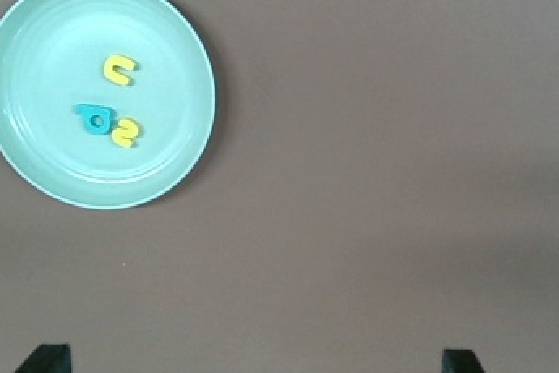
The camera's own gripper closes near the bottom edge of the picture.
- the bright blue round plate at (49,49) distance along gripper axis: 388 mm
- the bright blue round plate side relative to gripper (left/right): Left
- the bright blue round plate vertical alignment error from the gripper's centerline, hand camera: Up by 88 mm
